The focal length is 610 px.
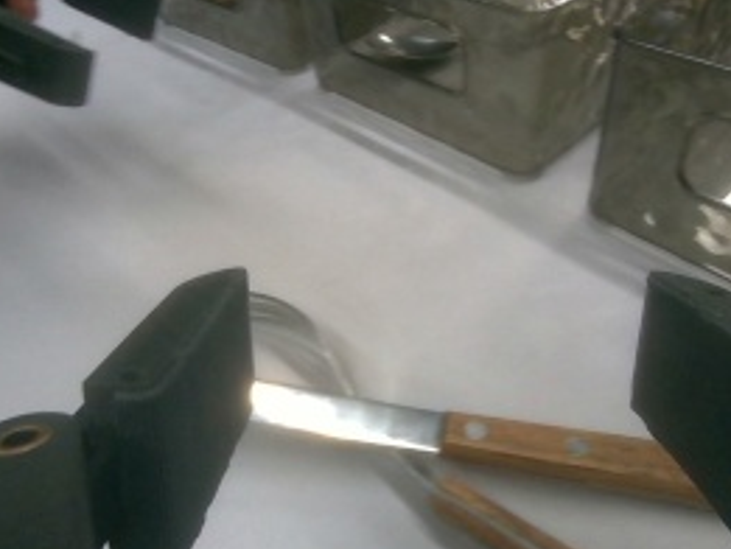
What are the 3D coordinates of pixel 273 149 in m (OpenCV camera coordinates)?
(-0.046, -0.063, 0.308)

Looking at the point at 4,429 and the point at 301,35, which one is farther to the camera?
the point at 301,35

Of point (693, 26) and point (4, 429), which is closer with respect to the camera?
point (4, 429)

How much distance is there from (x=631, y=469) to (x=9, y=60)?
23.1 cm

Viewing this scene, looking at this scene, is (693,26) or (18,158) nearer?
(693,26)

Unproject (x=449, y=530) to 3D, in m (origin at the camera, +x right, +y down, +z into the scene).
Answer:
(0.023, 0.070, 0.166)

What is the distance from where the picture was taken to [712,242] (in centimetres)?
20.7

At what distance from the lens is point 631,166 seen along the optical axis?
21.6cm

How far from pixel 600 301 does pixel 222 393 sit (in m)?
0.167

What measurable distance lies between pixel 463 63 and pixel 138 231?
0.520 ft

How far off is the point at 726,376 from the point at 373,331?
0.148 meters

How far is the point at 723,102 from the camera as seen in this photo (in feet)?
0.581

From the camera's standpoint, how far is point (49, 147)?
1.093 ft

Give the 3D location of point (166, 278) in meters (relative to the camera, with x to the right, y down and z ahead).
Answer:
(-0.080, 0.002, 0.250)

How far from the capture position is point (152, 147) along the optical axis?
1.053 ft

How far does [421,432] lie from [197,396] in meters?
0.109

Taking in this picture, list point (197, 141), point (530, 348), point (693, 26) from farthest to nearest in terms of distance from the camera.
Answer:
point (197, 141), point (693, 26), point (530, 348)

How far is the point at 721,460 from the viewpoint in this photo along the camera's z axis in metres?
0.079

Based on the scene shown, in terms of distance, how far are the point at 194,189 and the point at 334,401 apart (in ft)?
0.490

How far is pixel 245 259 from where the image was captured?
0.253 meters

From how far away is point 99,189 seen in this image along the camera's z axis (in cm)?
30.0

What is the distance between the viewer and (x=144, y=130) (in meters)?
0.334

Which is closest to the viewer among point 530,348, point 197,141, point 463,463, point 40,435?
point 40,435
